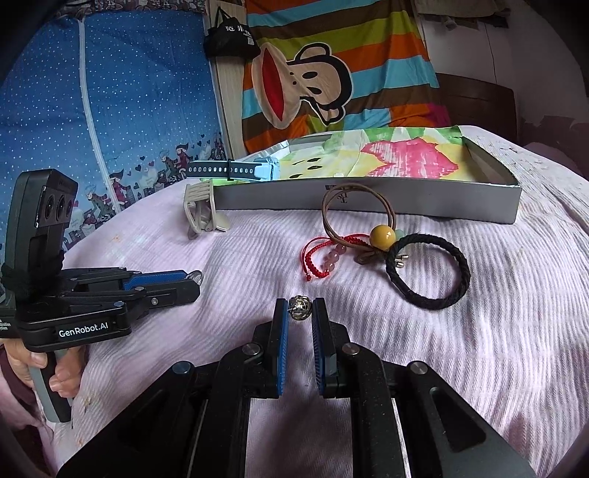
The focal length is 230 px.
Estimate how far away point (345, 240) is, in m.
0.16
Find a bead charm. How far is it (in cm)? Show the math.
Position in the image: (300, 307)
Edge pixels: (300, 295), (300, 321)
Span in the image = 321 - 295 = 26 px
True span ~ 1.5 cm
Depth = focal length * true span / span in the image = 230 * 1.5 / 26 = 13.3 cm
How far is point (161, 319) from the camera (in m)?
0.14
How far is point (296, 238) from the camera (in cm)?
17.8
